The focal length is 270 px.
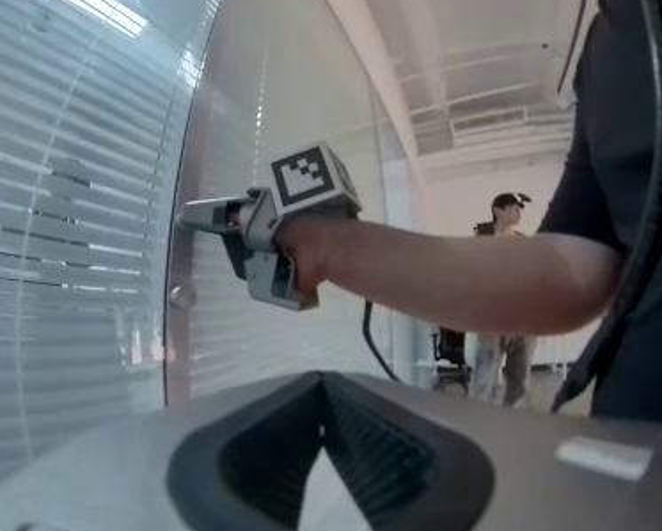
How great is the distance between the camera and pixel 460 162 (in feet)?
9.717

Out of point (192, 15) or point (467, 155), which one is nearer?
point (192, 15)

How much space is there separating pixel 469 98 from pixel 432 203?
1.355 meters

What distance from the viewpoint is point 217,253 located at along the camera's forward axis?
0.367 m

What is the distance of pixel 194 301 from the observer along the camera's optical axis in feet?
1.064

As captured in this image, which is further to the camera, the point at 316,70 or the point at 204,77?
the point at 316,70

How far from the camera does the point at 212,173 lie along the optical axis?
36.5 cm

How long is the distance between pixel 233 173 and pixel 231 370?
313mm

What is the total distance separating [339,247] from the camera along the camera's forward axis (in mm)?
243

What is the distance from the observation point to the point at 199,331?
0.331 meters

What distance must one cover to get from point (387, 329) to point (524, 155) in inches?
123.61

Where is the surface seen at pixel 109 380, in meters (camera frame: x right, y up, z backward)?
(-0.234, -0.131, -0.224)

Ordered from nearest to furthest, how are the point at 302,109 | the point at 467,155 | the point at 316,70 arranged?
the point at 302,109 < the point at 316,70 < the point at 467,155

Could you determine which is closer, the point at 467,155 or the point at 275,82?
the point at 275,82

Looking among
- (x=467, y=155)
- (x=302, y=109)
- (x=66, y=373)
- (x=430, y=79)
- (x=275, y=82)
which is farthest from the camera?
(x=467, y=155)

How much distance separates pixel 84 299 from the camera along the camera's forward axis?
0.210m

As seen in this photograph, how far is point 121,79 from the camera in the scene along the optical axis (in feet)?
0.755

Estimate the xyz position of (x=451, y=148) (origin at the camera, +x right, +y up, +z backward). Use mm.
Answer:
(1477, 1380, -2937)

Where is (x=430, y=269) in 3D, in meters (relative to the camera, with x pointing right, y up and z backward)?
(0.085, -0.004, -0.226)

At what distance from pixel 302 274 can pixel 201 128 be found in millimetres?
287

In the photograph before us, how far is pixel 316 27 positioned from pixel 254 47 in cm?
51.6

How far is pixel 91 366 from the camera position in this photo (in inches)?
8.24

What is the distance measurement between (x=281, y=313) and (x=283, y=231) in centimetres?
29.0
